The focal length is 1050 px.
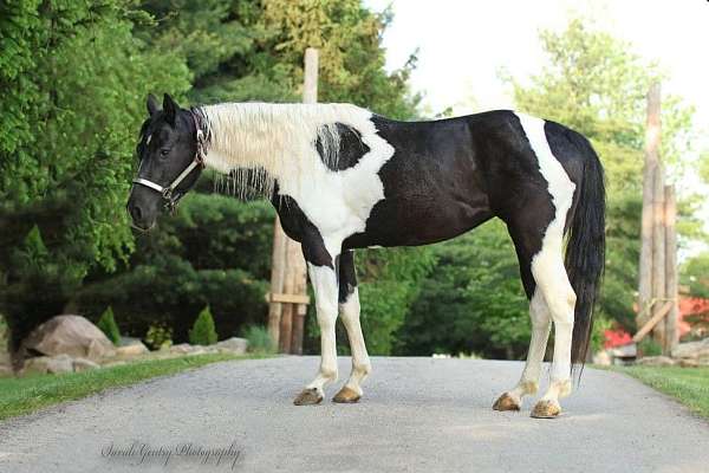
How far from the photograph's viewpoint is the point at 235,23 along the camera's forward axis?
84.0 feet

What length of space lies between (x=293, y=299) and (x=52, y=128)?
699cm

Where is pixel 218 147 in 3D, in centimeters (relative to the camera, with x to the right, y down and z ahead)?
(-101, -66, 776)

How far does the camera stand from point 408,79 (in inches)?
1050

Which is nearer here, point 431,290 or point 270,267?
point 270,267

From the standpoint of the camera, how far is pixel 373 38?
86.2ft

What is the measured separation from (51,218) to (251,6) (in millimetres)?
10600

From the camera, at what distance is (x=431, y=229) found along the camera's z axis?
7.67m

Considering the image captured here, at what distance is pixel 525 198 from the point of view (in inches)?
288

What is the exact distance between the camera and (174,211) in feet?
25.8

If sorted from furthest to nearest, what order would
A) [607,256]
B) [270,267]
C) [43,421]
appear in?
[607,256]
[270,267]
[43,421]

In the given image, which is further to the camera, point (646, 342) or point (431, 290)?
point (431, 290)

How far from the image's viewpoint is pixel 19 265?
1820cm

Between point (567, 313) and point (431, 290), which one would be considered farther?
point (431, 290)

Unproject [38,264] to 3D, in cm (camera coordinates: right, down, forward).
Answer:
(-531, 47, 1759)

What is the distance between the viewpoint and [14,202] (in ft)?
55.0

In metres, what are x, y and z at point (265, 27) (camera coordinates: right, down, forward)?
(-2.22, -5.19, 26.03)

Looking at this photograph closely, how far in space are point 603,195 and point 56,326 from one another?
565 inches

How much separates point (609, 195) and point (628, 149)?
4647 millimetres

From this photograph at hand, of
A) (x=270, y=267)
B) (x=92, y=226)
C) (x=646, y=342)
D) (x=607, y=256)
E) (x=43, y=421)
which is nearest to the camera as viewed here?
(x=43, y=421)

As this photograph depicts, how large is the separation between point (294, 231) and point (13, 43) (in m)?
4.42

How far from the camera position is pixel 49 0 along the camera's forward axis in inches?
477

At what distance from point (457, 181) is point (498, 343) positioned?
27444 mm
